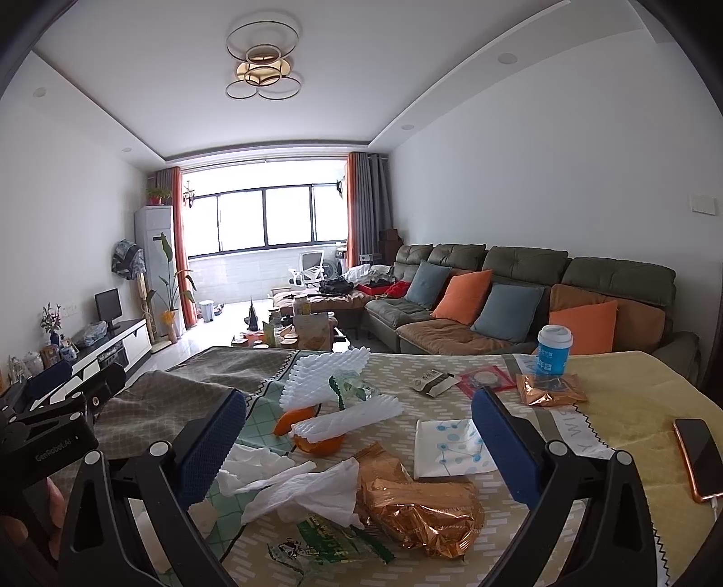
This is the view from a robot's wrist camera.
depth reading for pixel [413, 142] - 117 inches.
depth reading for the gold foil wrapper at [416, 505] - 6 inches.
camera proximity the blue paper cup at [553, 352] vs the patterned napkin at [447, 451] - The patterned napkin.
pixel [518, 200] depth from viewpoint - 66 inches.
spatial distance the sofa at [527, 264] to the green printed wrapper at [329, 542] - 71 inches.
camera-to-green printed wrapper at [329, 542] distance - 5 inches.
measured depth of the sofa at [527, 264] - 59 inches.
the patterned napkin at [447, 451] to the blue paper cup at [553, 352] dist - 10 inches.
